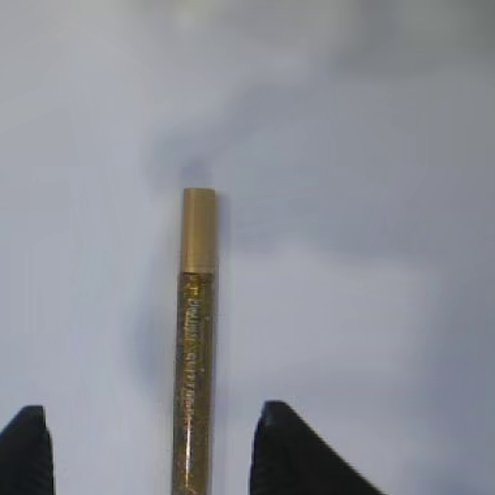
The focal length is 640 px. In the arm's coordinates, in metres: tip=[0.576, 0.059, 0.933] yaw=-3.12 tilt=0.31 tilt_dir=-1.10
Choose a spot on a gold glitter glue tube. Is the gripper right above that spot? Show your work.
Gold glitter glue tube: pixel (197, 276)
Going straight down, the gripper lands at: (188, 307)
Gap right in the image ≈ 0.003 m
Gap up in the image ≈ 0.011 m
Image right, in the arm's axes = (cos(yaw), sin(yaw)) = (cos(-3.12), sin(-3.12)) = (-1.000, -0.022)
Image up, in the arm's axes = (-sin(yaw), cos(yaw)) = (0.022, -1.000)
Move = gap right × image right + gap up × image up = 0.003 × (-1.000, -0.022) + 0.011 × (0.022, -1.000) = (-0.003, -0.011) m
Target = tip + move = (0.576, 0.059) + (-0.003, -0.011) = (0.573, 0.048) m
Distance to move = √((-0.003)² + (-0.011)²) = 0.011 m
Lined up (within 0.02 m)? 0.011 < 0.02, so yes
